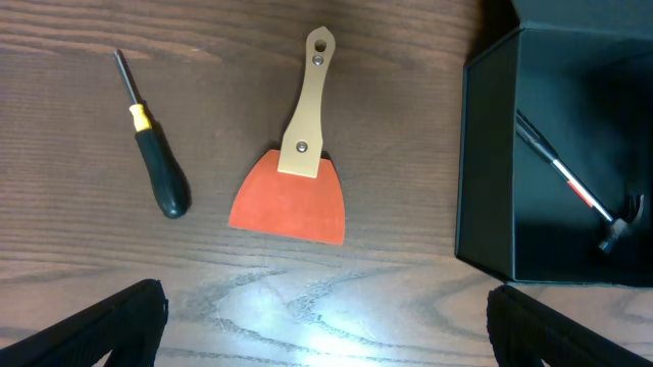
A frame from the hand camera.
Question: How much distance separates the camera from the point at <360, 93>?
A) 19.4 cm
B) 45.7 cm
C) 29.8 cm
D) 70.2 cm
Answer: C

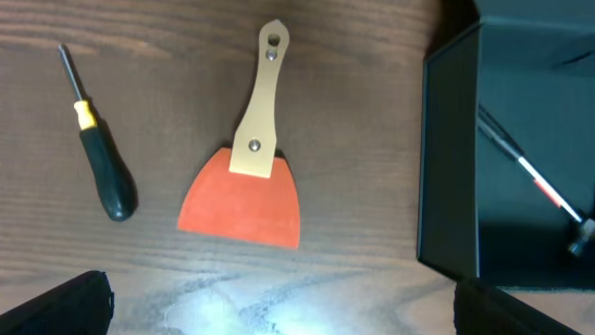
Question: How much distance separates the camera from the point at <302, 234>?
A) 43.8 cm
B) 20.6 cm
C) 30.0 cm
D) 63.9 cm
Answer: C

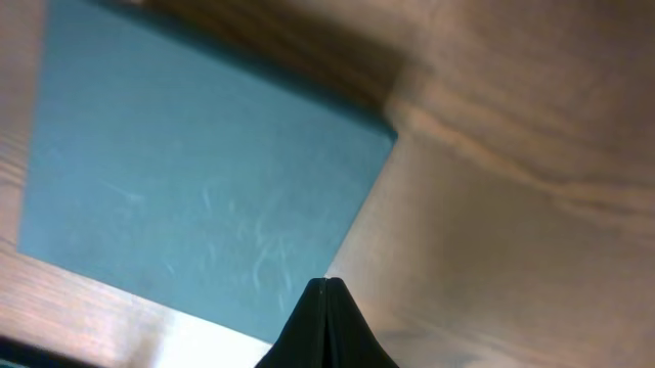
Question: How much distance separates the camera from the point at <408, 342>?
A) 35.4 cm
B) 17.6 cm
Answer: A

